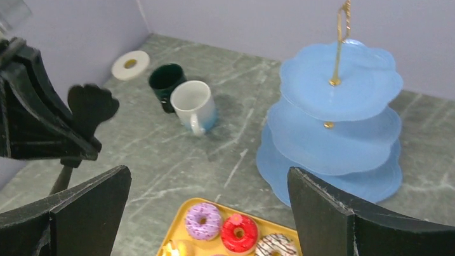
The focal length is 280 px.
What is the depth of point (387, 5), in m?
0.495
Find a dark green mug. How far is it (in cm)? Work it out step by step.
Pixel: (167, 76)
Edges: (156, 95), (185, 78)
Apparent span = √((185 - 156)² + (95 - 78)²) = 34 px
Actual span ≈ 7.8 cm
Depth = focal length · actual span / apparent span = 280 · 7.8 / 34 = 64.2 cm
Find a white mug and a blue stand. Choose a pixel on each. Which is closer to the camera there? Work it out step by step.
White mug: pixel (192, 100), depth ≈ 64.4 cm
Blue stand: pixel (349, 152), depth ≈ 42.4 cm
Comparison: 42.4 < 64.4
Answer: blue stand
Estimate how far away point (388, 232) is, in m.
0.063
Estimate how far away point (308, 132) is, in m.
0.463
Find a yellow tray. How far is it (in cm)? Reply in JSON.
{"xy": [207, 248], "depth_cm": 49.1}
